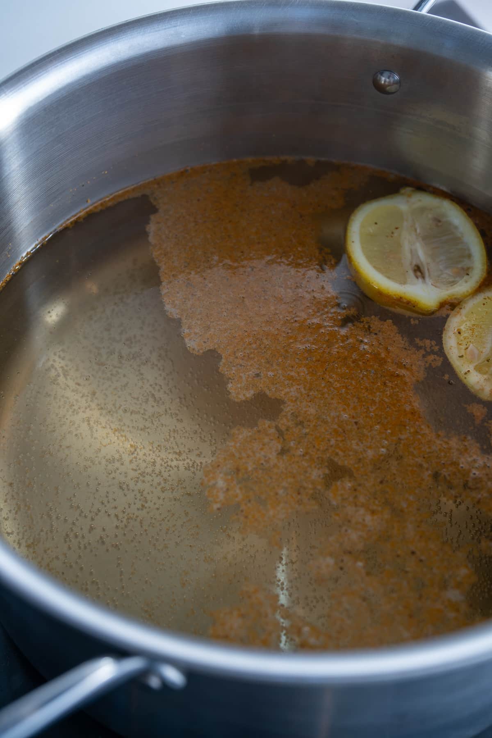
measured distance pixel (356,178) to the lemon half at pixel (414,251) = 5 cm.
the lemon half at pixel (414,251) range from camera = 46 cm.
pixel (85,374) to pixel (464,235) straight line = 17 cm.
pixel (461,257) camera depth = 46 cm.
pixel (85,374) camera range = 44 cm.
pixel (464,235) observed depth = 47 cm.
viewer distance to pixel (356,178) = 50 cm.
